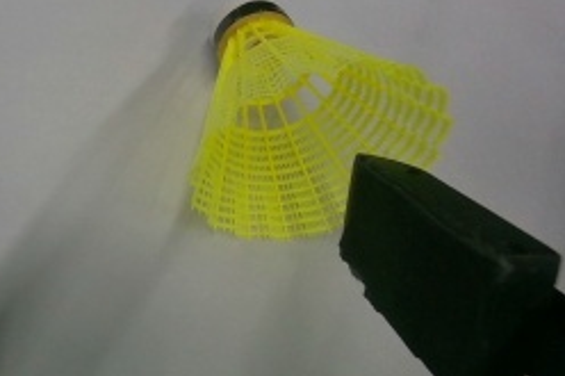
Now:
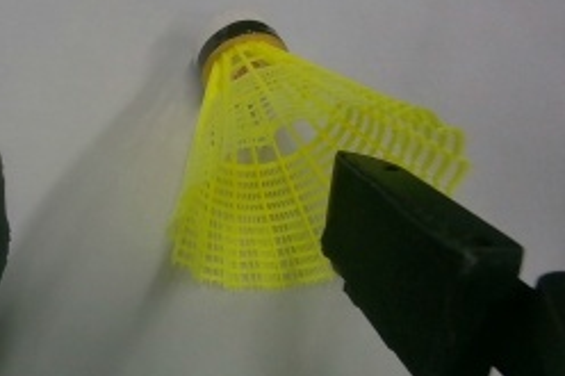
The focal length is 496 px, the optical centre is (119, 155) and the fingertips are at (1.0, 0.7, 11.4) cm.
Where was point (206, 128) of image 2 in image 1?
[222, 94]
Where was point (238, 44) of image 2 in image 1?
[251, 21]
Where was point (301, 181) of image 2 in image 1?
[305, 145]
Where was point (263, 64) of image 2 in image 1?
[274, 37]
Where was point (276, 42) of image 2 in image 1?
[285, 19]
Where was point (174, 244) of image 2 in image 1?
[190, 198]
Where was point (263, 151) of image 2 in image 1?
[271, 118]
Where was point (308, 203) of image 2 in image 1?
[311, 166]
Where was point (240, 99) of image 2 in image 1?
[253, 67]
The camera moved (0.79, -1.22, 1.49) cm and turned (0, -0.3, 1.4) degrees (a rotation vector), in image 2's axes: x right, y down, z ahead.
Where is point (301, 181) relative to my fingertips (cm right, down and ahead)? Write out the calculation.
Match in image 1: (305, 145)
Lens distortion: small
Without the rotation = (305, 145) rotated by (0, 0.3, -1.4) degrees = (308, 140)
Shift in y = 140 - 181 = -41 px
Pixels from centre = 140 - 155 = -15 px
Depth = (focal length * move down - pixels from centre * move ahead) / shift = (496 * (-1.22) - (-15) * 1.49) / (-41) = (-605.12 - (-22.35)) / (-41) = -582.77 / (-41) = 14.2 cm
Right of the camera = (x - centre x) * depth / focal length = (301 - 119) * 14.2 / 496 = 5.2 cm
Down from the camera = (y - centre y) * depth / focal length = (181 - 155) * 14.2 / 496 = 0.7 cm
From the fingertips = (right, down, depth) - fingertips = (5.2, 0.7, 14.2) - (1.0, 0.7, 11.4) = (4.2, 0.0, 2.8) cm
Would closing now pinch that exact spot? no
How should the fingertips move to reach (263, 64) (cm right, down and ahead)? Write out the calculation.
Match in image 1: (274, 37)
Lens distortion: small
Without the rotation = (274, 37) rotated by (0, 0.3, -1.4) degrees = (274, 33)
Shift in y = 33 - 64 = -31 px
Pixels from centre = 33 - 155 = -122 px
Depth = (focal length * move down - pixels from centre * move ahead) / shift = (496 * (-1.22) - (-122) * 1.49) / (-31) = (-605.12 - (-181.78)) / (-31) = -423.34 / (-31) = 13.7 cm
Right of the camera = (x - centre x) * depth / focal length = (263 - 119) * 13.7 / 496 = 4.0 cm
Down from the camera = (y - centre y) * depth / focal length = (64 - 155) * 13.7 / 496 = -2.5 cm
From the fingertips = (right, down, depth) - fingertips = (4.0, -2.5, 13.7) - (1.0, 0.7, 11.4) = (3.0, -3.2, 2.3) cm
Would closing now pinch that exact spot? no
